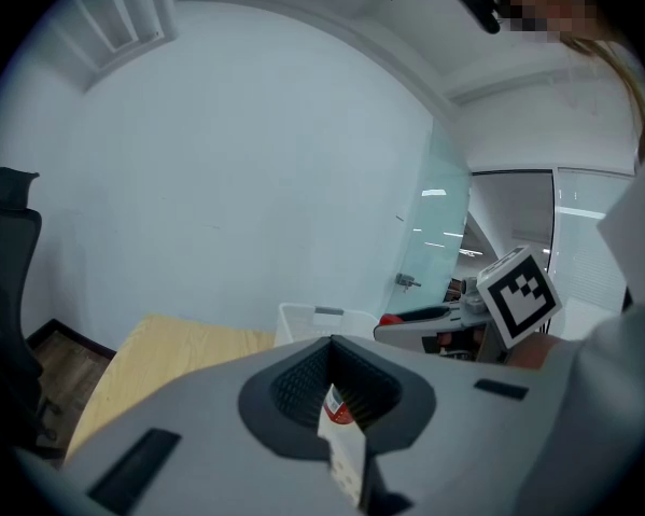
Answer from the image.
- Can you tell how much farther the camera is from the surface at (478, 235) than from the surface at (238, 354)?
- about 76.7 in
- depth from camera for the surface at (401, 151)
- about 38.2 in
- whether the surface at (465, 308) is farther from the viewer than the surface at (412, 212)
Yes or no?
- no
- From where this photo was taken, how far away is the surface at (404, 185)?
- about 40.8 in
- Camera distance of the surface at (202, 284)?
- about 27.7 in
- What's the length of the vector from the surface at (412, 212) to the surface at (404, 185)?
- about 8.6 in
